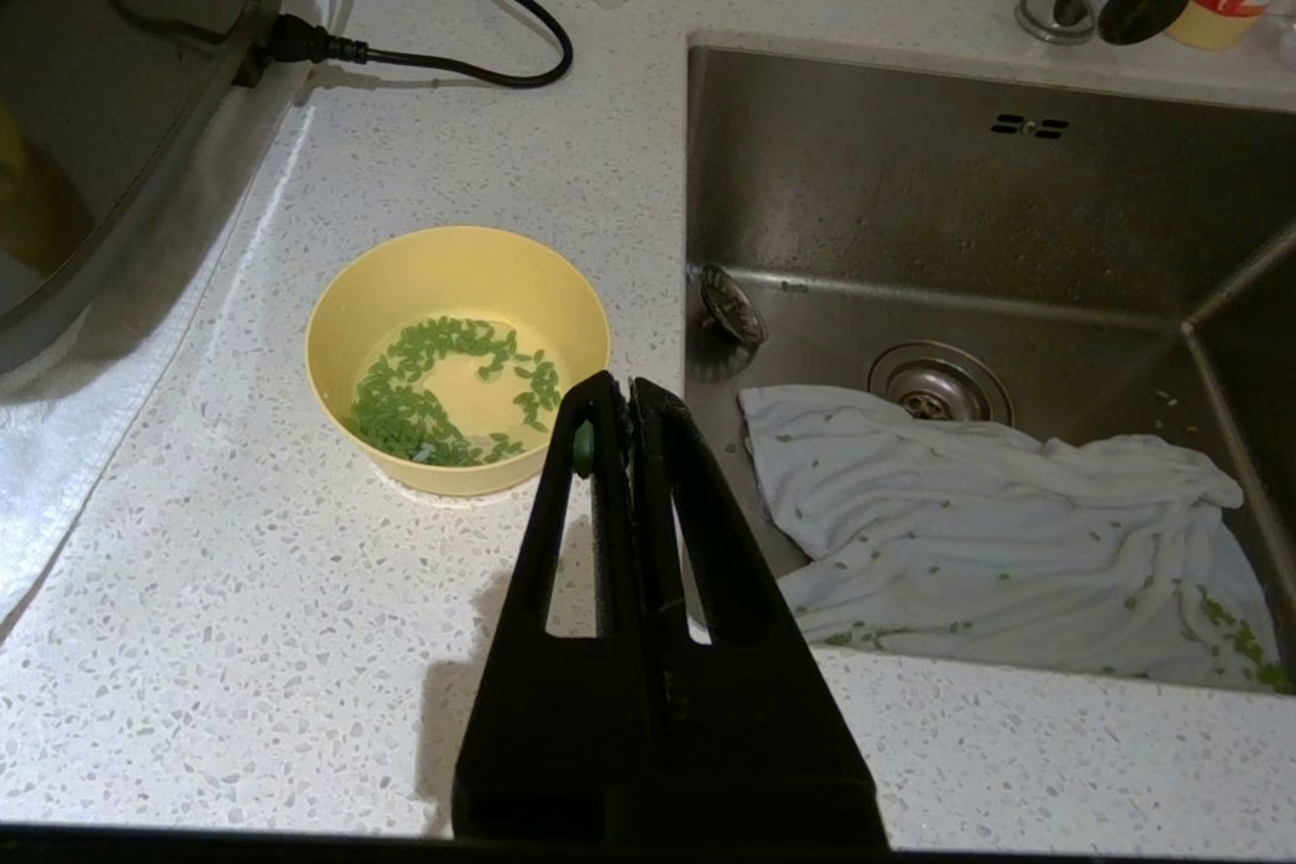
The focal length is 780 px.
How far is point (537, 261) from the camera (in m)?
0.32
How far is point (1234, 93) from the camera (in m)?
0.47
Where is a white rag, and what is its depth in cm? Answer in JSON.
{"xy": [995, 534], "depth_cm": 51.1}
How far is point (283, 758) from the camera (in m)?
0.26
